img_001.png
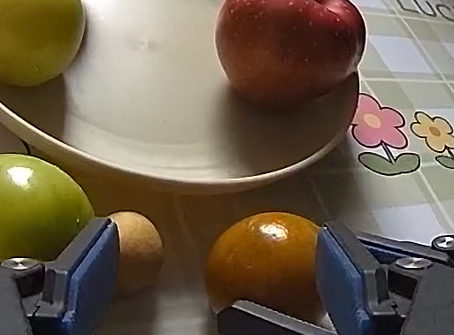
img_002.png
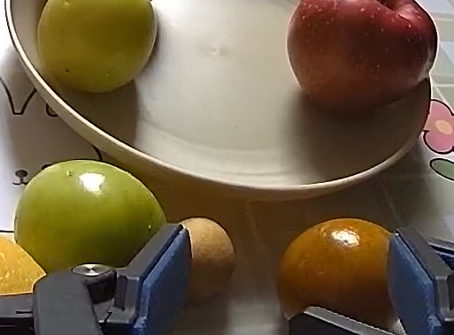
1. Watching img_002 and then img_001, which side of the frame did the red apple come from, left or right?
right
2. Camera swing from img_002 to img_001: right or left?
right
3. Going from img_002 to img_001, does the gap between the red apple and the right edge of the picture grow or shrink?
grow
